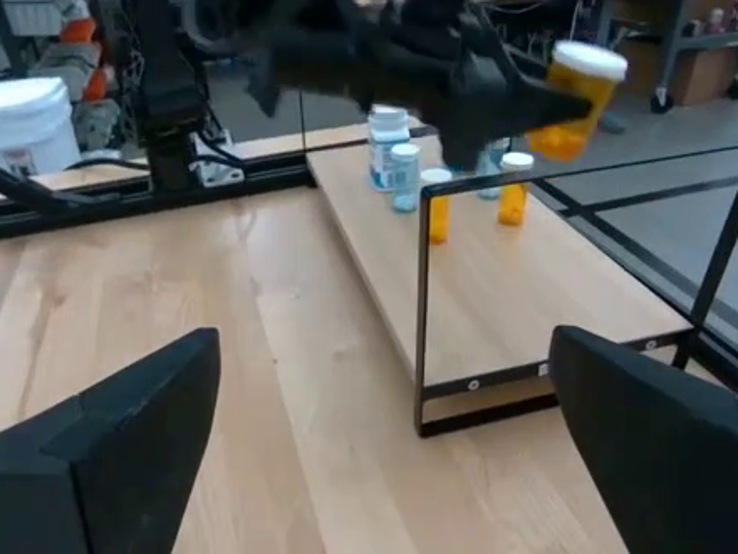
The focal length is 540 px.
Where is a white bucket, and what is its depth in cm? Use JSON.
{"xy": [10, 116], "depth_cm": 206.9}
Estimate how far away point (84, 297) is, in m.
0.52
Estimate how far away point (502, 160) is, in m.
0.47
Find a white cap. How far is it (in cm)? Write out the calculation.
Pixel: (591, 59)
Opposite edges: (553, 50), (626, 68)
Span in pixels = sqrt((626 - 553)^2 + (68 - 50)^2) = 75 px
True span: about 4.6 cm
Distance from the camera = focal length * true span / span in pixels = 540 * 4.6 / 75 = 33.1 cm
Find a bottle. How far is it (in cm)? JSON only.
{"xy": [389, 126], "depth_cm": 53.0}
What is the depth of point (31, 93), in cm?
214.3
